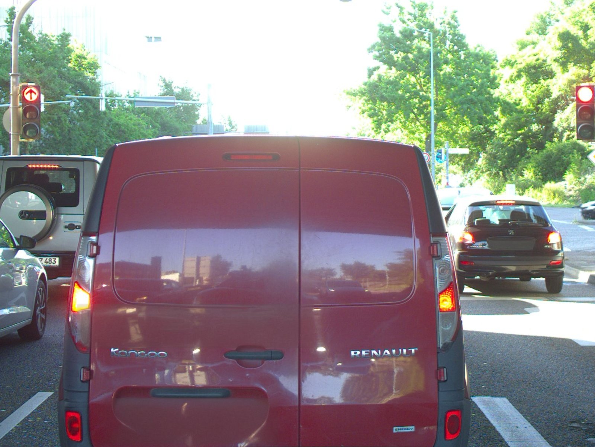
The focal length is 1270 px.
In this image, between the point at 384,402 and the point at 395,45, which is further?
the point at 395,45

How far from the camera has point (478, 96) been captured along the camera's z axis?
70072 mm

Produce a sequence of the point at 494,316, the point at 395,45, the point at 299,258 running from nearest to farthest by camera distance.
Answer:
the point at 299,258 < the point at 494,316 < the point at 395,45

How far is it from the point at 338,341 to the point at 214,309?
0.51 meters

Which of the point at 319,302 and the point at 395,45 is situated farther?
the point at 395,45

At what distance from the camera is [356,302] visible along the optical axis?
510 cm

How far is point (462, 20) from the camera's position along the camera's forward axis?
7174 cm

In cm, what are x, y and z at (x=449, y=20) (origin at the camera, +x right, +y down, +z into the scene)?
(873, -1154, 7283)

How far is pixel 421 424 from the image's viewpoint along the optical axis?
202 inches

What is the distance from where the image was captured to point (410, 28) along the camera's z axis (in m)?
73.7

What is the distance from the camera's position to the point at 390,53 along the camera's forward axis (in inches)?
2902

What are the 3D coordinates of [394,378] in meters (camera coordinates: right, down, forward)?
(0.39, 0.62, 5.13)

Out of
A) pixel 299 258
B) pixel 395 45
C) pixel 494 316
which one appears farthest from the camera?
pixel 395 45

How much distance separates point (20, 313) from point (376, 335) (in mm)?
7006

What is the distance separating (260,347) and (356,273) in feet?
1.58

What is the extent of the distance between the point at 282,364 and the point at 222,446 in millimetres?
399

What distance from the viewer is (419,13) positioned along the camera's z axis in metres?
75.1

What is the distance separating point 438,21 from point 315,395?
68.7 m

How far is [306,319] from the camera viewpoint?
507cm

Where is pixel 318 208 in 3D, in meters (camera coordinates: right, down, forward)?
(0.08, -0.06, 5.13)

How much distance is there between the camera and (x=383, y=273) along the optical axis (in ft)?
16.7

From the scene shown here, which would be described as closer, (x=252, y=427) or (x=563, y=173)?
(x=252, y=427)

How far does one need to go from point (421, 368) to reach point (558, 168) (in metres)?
74.9
